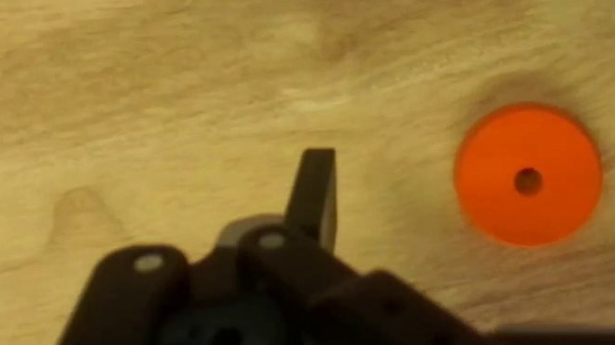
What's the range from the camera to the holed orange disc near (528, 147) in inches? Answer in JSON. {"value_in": 7}
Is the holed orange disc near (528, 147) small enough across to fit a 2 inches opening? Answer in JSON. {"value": true}
